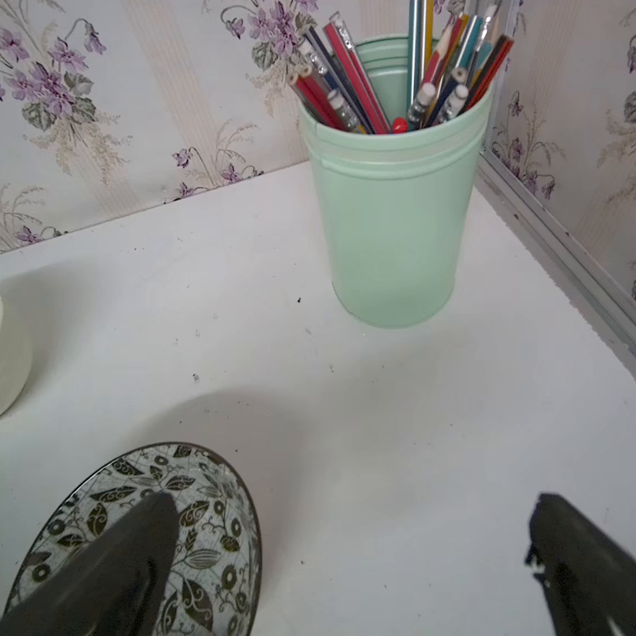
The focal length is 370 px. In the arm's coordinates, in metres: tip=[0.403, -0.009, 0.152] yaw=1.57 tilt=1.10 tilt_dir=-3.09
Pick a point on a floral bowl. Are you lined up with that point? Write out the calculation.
Floral bowl: at (208, 524)
Going straight down, the gripper lands at: (371, 561)
Gap right in the image ≈ -0.095 m
Gap up in the image ≈ 0.016 m
Image right, in the arm's axes = (cos(yaw), sin(yaw)) = (cos(1.57), sin(1.57)) = (0.001, 1.000)
Image up, in the arm's axes = (-sin(yaw), cos(yaw)) = (-1.000, 0.001)
Move = gap right · image right + gap up · image up = -0.095 · (0.001, 1.000) + 0.016 · (-1.000, 0.001) = (-0.016, -0.095) m
Goal = tip + move = (0.403, -0.009) + (-0.016, -0.095) = (0.387, -0.104) m
Distance to move = √((-0.016)² + (-0.095)²) = 0.096 m
Lined up (within 0.02 m)? 0.096 ≥ 0.02, so no
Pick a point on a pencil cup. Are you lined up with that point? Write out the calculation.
Pencil cup: at (392, 200)
Going straight down, the gripper lands at: (371, 561)
Gap right in the image ≈ 0.020 m
Gap up in the image ≈ 0.144 m
Image right, in the arm's axes = (cos(yaw), sin(yaw)) = (cos(1.57), sin(1.57)) = (0.001, 1.000)
Image up, in the arm's axes = (-sin(yaw), cos(yaw)) = (-1.000, 0.001)
Move = gap right · image right + gap up · image up = 0.020 · (0.001, 1.000) + 0.144 · (-1.000, 0.001) = (-0.144, 0.020) m
Goal = tip + move = (0.403, -0.009) + (-0.144, 0.020) = (0.259, 0.011) m
Distance to move = √((-0.144)² + 0.020²) = 0.145 m
Lined up (within 0.02 m)? 0.145 ≥ 0.02, so no
